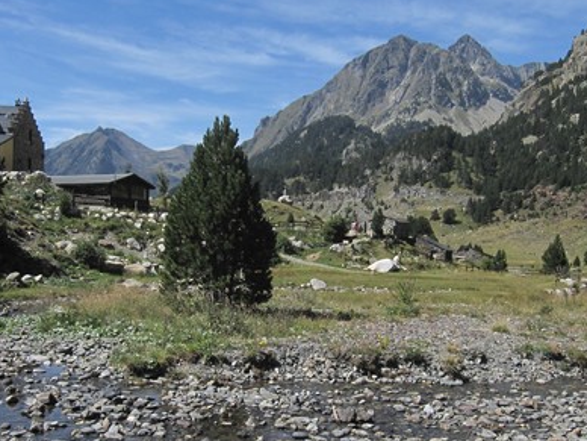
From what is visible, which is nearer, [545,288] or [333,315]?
[333,315]

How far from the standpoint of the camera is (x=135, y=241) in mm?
63011

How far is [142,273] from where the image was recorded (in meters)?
51.7

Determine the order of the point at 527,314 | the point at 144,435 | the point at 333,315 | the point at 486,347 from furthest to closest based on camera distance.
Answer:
the point at 527,314
the point at 333,315
the point at 486,347
the point at 144,435

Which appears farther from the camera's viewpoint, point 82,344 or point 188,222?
point 188,222

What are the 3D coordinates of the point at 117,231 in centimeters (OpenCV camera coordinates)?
(-2072, 125, 6562)

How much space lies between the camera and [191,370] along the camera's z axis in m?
19.4

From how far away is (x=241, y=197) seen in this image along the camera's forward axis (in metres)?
28.5

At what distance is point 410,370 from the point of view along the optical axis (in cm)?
2172

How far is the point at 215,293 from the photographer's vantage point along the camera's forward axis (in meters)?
28.8

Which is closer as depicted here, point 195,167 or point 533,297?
point 195,167

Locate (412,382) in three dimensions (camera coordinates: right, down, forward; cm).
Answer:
(417, 574, 2019)

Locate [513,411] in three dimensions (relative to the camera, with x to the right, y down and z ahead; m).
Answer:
(6.41, 5.59, 16.87)

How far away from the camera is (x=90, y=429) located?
1319cm

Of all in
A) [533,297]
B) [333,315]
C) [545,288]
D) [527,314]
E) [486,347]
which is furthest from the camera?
[545,288]

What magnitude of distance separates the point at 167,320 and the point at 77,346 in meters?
5.12

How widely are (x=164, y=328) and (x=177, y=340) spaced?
2.49 m

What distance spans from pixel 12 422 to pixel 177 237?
53.1 feet

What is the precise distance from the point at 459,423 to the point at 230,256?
1559 cm

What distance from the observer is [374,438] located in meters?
13.9

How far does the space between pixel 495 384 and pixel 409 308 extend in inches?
723

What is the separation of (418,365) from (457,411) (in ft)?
19.2

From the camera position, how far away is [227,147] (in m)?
29.2
